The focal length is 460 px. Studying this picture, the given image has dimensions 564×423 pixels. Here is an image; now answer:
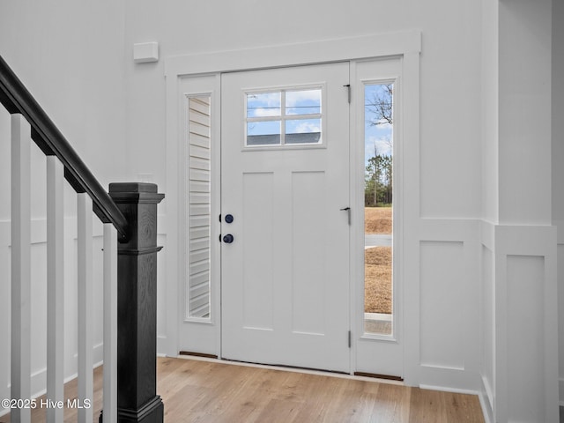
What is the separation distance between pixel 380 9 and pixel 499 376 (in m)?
2.16

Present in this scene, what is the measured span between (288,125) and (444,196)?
108 centimetres

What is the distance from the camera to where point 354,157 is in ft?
9.50

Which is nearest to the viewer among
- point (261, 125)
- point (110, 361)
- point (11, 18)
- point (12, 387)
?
point (12, 387)

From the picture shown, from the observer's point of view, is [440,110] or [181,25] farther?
[181,25]

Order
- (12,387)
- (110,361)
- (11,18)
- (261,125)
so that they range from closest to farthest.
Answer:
(12,387) < (110,361) < (11,18) < (261,125)

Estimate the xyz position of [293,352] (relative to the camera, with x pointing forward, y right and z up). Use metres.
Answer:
(3.03, 0.08, -0.93)

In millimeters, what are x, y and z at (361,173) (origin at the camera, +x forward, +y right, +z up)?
(2893, 502, 241)

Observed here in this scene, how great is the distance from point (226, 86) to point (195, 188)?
74cm

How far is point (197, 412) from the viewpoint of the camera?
2393 millimetres

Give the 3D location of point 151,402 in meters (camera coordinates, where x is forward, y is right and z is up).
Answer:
(1.71, -0.49, -0.71)

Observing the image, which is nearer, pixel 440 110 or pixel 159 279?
pixel 440 110

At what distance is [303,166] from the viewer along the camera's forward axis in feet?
9.82

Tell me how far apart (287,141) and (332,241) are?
2.37 feet

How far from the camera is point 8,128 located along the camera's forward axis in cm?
242

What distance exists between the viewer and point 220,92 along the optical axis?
3.19 metres

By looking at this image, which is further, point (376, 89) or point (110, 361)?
point (376, 89)

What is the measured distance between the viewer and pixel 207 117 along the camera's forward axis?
10.6 feet

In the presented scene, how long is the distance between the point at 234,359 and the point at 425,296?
4.41 feet

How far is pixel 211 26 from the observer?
3170 millimetres

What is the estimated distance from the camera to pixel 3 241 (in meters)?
2.37

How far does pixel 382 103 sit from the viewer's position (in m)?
2.87

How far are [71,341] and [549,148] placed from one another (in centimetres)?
284
